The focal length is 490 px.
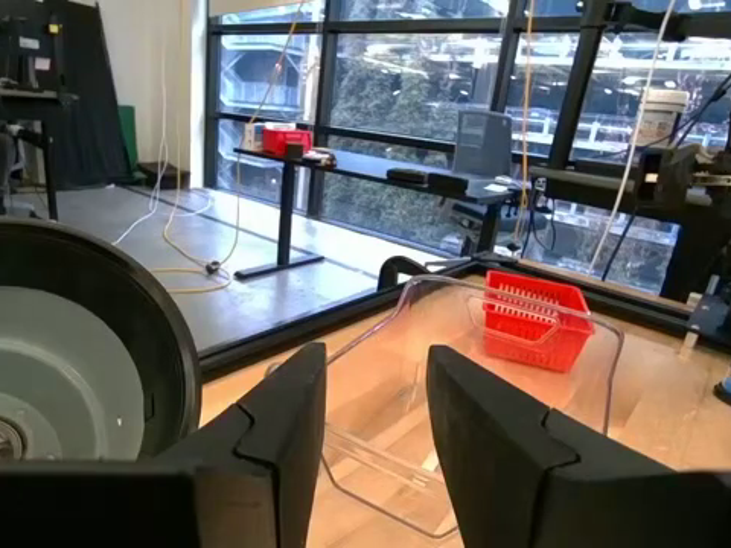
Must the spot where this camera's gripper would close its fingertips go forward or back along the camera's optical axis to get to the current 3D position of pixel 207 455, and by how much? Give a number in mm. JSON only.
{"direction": "back", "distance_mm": 52}

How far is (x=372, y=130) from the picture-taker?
4.07 metres

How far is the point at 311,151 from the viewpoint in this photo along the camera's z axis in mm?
2726

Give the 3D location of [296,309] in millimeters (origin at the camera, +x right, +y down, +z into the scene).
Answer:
(-383, 196, 2678)

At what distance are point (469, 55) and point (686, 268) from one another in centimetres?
288.2

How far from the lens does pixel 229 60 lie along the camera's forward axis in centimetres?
470.2

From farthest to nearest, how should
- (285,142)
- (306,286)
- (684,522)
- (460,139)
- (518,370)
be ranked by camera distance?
1. (460,139)
2. (306,286)
3. (285,142)
4. (518,370)
5. (684,522)

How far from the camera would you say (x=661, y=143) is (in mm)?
1327

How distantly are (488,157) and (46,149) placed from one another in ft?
9.03

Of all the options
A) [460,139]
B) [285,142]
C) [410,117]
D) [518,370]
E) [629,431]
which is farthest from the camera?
[410,117]

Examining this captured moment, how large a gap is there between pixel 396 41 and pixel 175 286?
249.5 centimetres

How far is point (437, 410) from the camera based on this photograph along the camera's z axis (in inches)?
3.79

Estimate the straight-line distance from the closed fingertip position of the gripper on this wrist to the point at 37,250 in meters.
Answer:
0.14

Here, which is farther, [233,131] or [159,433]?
[233,131]

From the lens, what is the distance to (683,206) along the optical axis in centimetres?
53.6

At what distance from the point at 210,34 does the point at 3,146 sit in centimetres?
274.6

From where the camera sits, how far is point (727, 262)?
2.052ft

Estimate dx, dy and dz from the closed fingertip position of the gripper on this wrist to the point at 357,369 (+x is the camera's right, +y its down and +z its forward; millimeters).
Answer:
(-11, 75, 381)

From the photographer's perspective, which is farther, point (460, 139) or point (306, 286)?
point (460, 139)

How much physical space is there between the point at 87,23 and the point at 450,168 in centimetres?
339.8

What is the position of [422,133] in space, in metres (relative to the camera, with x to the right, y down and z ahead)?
(0.431, -1.081, 3.840)

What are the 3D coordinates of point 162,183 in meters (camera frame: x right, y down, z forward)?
(-2.099, -0.934, 4.938)

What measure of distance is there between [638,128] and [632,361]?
0.97m

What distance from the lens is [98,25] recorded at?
4.23 m

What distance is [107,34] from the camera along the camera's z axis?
4428 millimetres

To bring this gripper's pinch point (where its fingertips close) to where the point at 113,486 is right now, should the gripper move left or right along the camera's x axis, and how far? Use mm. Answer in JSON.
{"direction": "left", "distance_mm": 20}

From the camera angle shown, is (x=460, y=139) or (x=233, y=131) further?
(x=233, y=131)
